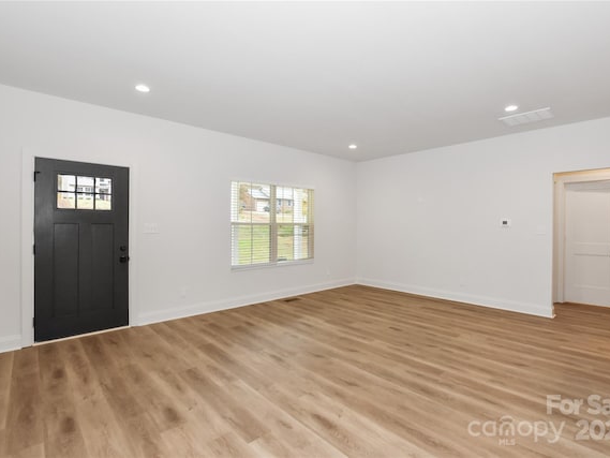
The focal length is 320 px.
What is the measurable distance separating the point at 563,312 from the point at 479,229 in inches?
70.9

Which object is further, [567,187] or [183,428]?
[567,187]

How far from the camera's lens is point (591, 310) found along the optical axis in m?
5.16

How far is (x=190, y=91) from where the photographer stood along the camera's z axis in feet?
11.7

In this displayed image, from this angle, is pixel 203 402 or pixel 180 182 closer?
pixel 203 402

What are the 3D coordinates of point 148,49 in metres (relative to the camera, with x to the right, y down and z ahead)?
(-1.31, -1.50, 2.72)

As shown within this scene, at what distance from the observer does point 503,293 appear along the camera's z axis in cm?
519

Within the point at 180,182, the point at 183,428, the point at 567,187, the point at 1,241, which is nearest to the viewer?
the point at 183,428

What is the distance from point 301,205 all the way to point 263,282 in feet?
5.71

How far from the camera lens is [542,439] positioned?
6.55 ft

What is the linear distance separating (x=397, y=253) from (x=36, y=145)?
5949 millimetres

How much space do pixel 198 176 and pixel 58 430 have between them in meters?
3.50

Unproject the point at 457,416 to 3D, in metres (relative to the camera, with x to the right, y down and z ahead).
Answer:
(1.08, 1.33, 2.23)

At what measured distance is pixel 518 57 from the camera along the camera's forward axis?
2.74 m

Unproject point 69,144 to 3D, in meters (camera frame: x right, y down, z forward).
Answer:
(-2.80, -1.01, 3.89)

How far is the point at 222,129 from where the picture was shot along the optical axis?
16.4ft

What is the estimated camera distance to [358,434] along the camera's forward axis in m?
2.07

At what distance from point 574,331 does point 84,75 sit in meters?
6.40

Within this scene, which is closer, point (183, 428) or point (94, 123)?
point (183, 428)

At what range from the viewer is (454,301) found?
223 inches

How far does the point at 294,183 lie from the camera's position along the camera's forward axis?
622cm

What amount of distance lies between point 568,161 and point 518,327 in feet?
8.34

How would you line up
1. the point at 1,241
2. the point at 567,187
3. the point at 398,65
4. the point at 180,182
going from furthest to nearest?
the point at 567,187 > the point at 180,182 > the point at 1,241 > the point at 398,65
